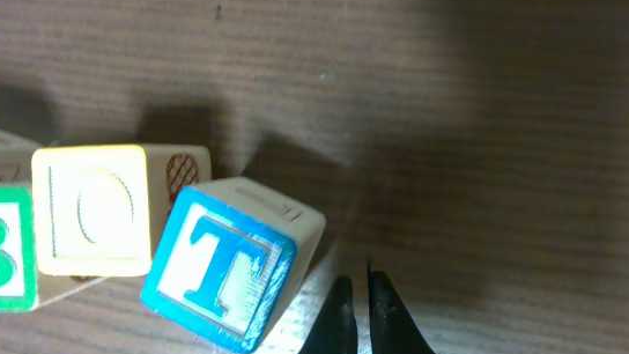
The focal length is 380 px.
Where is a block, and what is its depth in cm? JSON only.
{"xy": [108, 187], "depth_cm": 8.6}
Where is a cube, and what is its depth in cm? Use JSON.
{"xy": [10, 149], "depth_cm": 10.6}
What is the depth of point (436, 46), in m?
0.104
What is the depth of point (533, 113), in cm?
10.1
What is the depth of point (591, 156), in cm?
10.0
